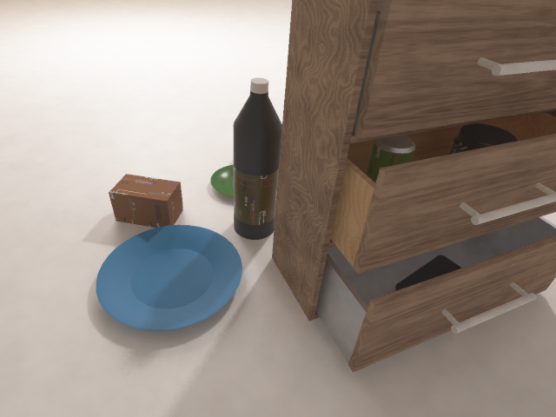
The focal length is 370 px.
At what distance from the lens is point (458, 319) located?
0.587 m

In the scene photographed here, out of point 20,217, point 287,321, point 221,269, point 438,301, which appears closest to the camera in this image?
point 438,301

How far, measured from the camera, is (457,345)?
1.954ft

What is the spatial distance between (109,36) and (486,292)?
6.799 ft

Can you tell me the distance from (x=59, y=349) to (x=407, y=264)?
1.985ft

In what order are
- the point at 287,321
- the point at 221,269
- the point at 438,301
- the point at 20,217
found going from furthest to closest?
the point at 20,217, the point at 221,269, the point at 287,321, the point at 438,301

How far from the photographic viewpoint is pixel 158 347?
558 mm

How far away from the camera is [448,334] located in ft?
2.006

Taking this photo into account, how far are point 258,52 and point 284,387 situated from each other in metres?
1.695

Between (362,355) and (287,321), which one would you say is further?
(287,321)

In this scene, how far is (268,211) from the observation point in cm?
72.8

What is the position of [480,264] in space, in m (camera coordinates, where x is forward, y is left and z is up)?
(0.515, -0.282, -0.078)

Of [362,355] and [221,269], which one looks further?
[221,269]

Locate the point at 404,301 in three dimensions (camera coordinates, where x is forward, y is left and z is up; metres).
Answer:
(0.469, -0.160, -0.118)

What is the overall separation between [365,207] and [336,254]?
214mm

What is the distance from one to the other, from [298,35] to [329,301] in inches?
14.68

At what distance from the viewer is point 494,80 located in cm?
43.9

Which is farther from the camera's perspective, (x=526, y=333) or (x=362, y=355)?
(x=526, y=333)

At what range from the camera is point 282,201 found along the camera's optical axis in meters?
0.614

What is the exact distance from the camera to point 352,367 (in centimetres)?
53.4

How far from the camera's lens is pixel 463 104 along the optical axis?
44.2cm

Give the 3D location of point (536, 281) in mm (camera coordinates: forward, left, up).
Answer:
(635, -442, -124)

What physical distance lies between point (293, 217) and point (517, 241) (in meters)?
0.454
